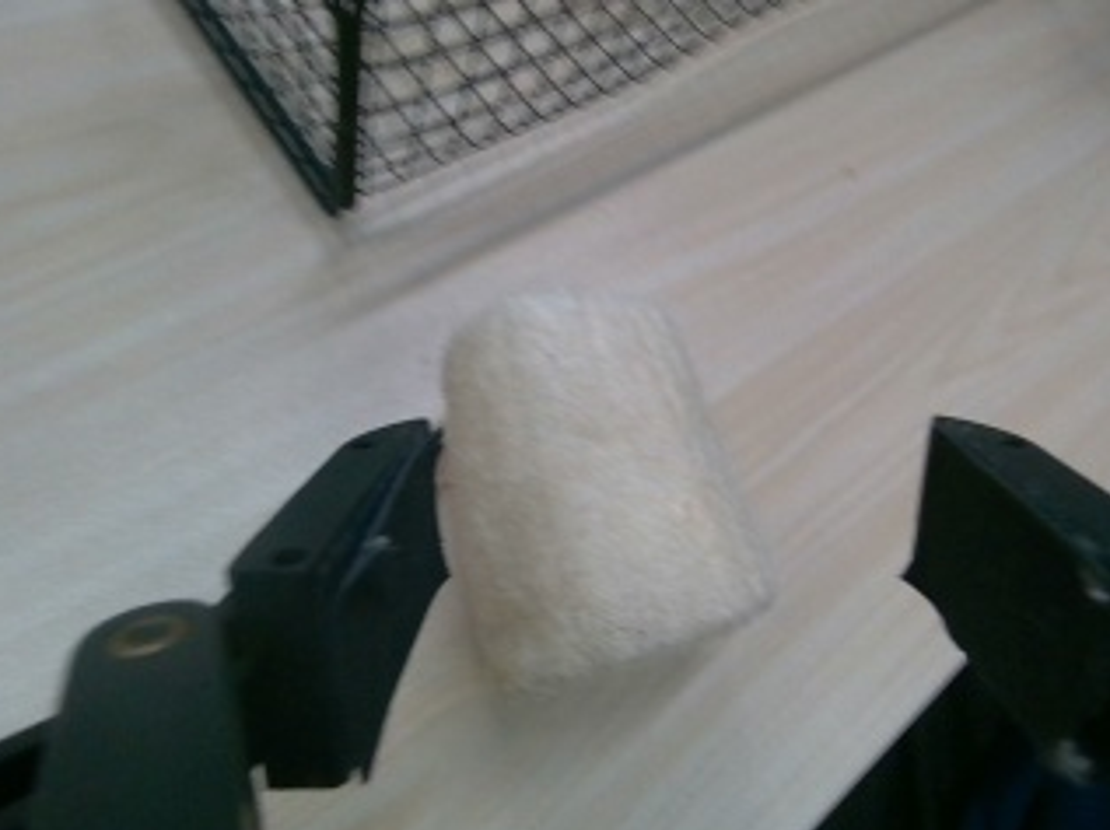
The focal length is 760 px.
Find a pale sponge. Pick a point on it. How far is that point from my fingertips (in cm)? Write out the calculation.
Where the fingertips would meet: at (671, 471), depth ≈ 11.4 cm
Pale sponge: at (604, 544), depth ≈ 14.3 cm
Forward = object depth - fingertip depth = 14.3 - 11.4 = 2.9 cm
Right of the fingertips ≈ -1.0 cm
Down from the fingertips ≈ 1.6 cm
Distance = √(forward² + right² + down²) = √(2.9² + (-1.0)² + 1.6²) = 3.5 cm
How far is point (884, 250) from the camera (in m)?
0.28
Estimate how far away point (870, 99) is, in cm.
29.8
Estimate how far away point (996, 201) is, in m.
0.30
